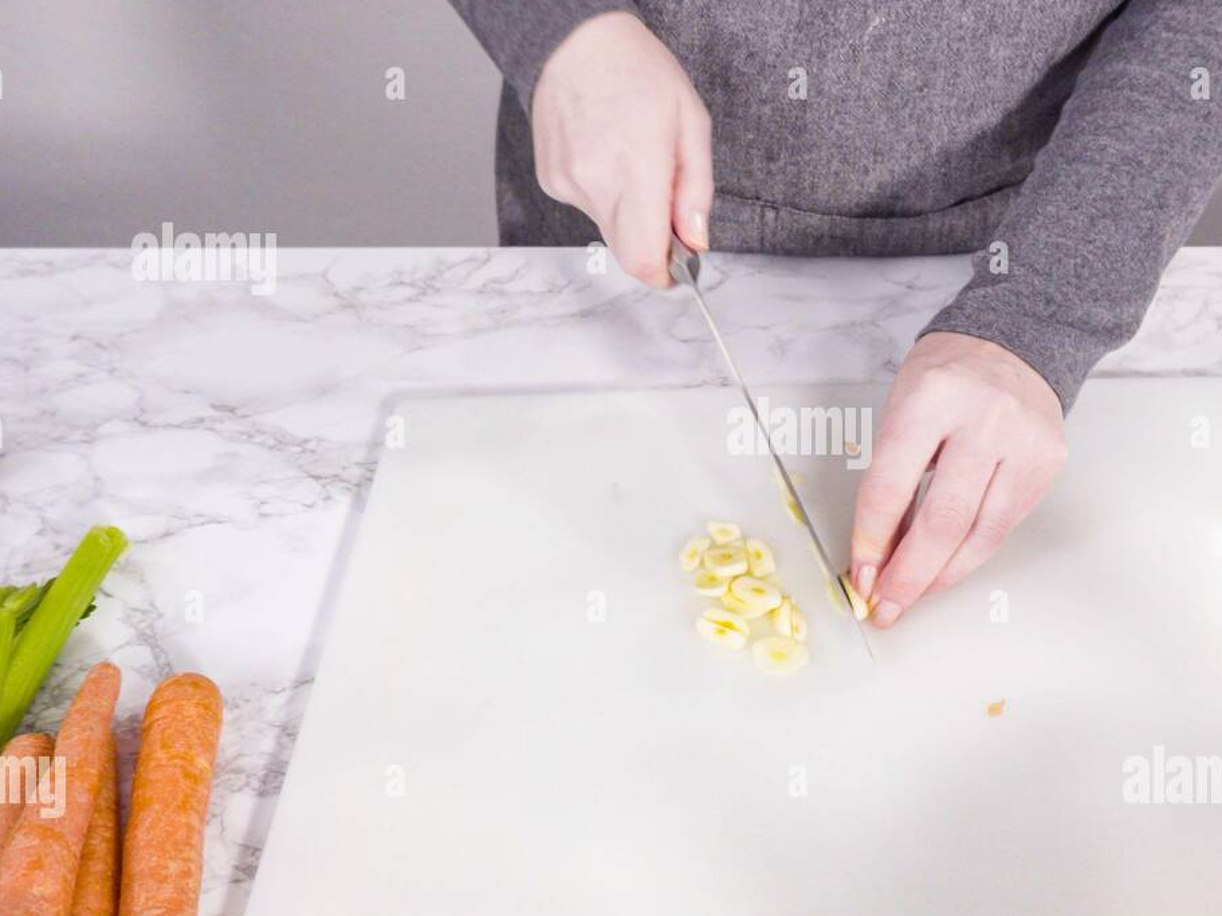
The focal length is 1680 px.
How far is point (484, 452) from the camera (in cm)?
82.2
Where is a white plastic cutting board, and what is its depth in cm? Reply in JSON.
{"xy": [840, 762], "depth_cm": 69.3}
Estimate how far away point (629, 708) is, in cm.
70.9
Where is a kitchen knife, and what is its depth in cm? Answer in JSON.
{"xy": [821, 551], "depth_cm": 74.8}
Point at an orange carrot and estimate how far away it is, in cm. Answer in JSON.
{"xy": [66, 828], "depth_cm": 62.9}
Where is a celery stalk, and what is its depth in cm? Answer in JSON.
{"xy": [55, 622], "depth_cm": 70.8}
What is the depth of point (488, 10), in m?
0.807
